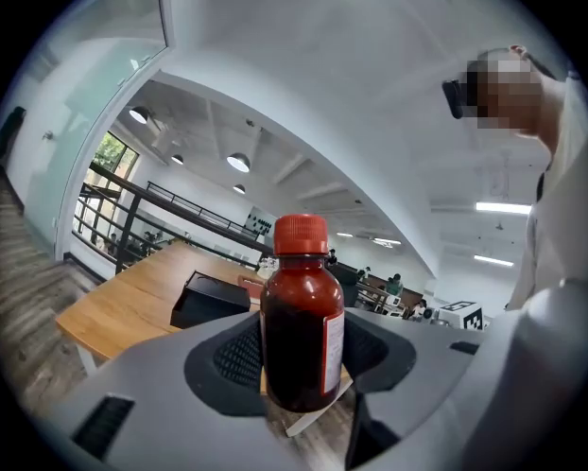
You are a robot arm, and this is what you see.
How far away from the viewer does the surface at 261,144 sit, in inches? Estimated at 165.6 in.
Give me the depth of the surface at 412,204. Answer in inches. Roughly 93.5 in.
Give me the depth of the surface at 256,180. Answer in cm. It's about 672.1 cm away.
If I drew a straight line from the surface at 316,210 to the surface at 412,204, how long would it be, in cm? The distance is about 500.1 cm.
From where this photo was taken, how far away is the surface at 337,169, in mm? About 1591 mm from the camera.
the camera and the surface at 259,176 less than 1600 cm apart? yes
